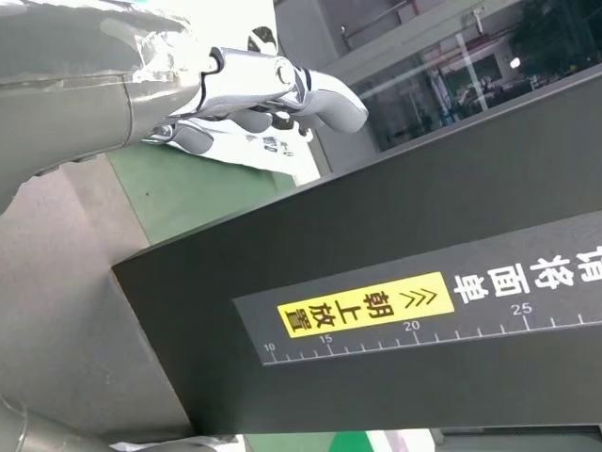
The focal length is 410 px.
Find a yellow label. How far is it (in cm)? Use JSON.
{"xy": [407, 298], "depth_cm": 17.8}
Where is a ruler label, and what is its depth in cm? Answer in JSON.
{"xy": [554, 275], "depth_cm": 15.0}
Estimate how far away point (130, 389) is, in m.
0.246
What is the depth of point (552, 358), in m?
0.158
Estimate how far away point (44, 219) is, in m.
0.233
